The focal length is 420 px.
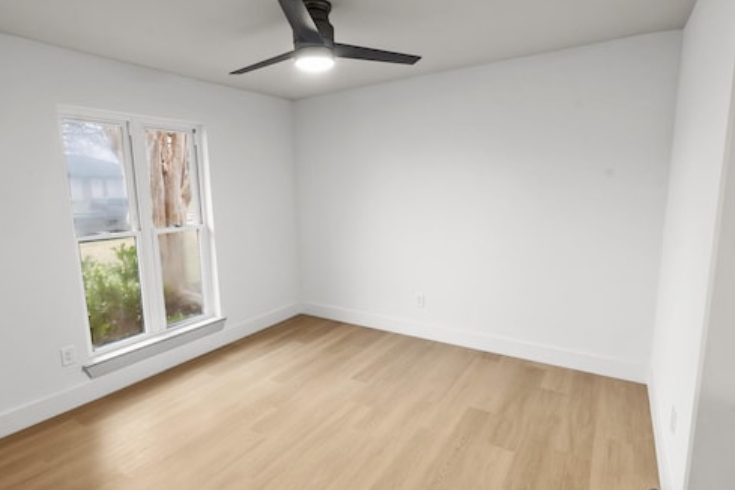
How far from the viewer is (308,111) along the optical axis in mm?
4426

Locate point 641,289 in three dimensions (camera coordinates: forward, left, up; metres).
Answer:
(3.07, -1.91, -0.32)

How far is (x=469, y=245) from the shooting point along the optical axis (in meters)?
3.67

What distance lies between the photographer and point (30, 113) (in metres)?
2.42

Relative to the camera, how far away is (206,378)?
314 centimetres

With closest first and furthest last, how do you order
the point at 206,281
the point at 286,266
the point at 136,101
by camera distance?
the point at 136,101 < the point at 206,281 < the point at 286,266

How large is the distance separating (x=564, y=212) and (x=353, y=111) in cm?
212

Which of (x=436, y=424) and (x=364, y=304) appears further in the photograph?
(x=364, y=304)

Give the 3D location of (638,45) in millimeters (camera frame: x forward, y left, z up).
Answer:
(2929, -1757, 1297)

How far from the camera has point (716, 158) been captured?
1.60 m

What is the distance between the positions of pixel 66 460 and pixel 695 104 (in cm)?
373

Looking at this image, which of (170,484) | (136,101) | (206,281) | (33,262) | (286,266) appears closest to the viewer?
(170,484)

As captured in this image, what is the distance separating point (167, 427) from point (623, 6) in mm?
3582

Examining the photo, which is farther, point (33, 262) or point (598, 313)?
point (598, 313)

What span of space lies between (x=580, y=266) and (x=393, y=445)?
1.97 metres

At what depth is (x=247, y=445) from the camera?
2.33 metres

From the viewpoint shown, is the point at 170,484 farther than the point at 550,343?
No

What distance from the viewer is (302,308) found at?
4.78 m

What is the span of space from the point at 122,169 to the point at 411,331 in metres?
2.87

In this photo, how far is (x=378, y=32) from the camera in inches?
102

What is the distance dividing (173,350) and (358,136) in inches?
103

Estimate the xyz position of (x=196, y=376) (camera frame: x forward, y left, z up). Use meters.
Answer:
(3.16, 1.37, -1.05)

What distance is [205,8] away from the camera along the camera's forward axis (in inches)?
83.8
